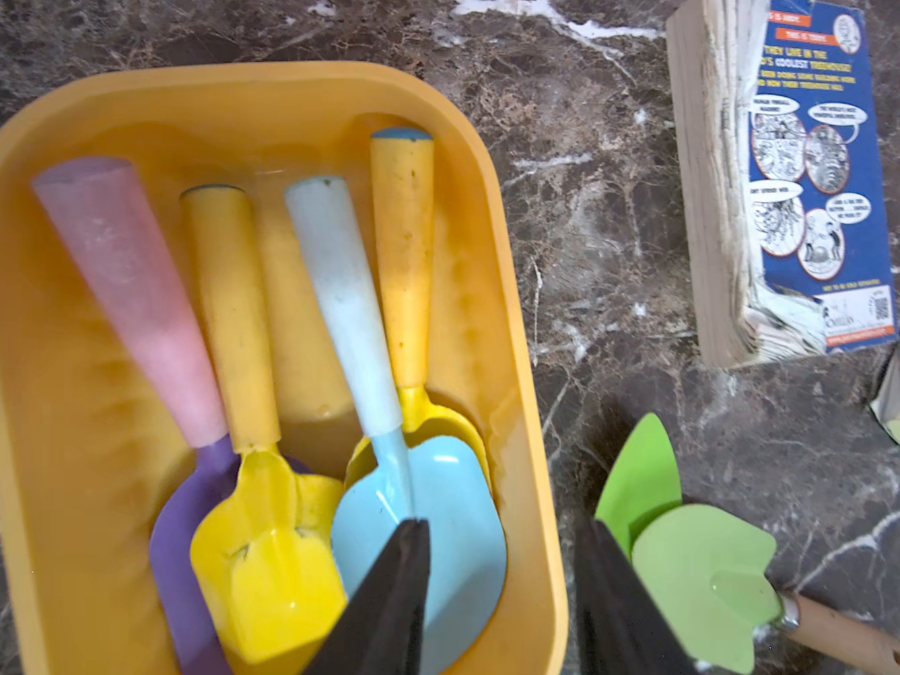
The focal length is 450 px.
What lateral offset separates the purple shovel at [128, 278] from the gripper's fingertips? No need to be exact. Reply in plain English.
The left/right displacement of the purple shovel at [128, 278] relative to the tool tip is 12 centimeters to the left.

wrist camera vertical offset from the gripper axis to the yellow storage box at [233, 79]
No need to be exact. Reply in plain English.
In the eye-in-hand camera, the up/down gap between the gripper's aim and the yellow storage box at [233, 79] is 8 centimeters up.

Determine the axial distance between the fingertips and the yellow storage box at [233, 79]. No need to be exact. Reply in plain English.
Along where the gripper points, the separation between its tips and the yellow storage box at [233, 79] is 10 centimeters.

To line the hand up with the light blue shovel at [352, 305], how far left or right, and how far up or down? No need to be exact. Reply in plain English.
For the TCP to aim directly at the light blue shovel at [352, 305], the required in-plane correction is 6 centimeters to the left and 0 centimeters up.

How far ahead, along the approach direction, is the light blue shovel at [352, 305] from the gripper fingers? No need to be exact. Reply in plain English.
Along where the gripper points, the separation between its tips and the light blue shovel at [352, 305] is 9 centimeters.

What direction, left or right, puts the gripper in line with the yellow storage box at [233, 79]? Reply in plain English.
In this image, the yellow storage box at [233, 79] sits on the gripper's left.

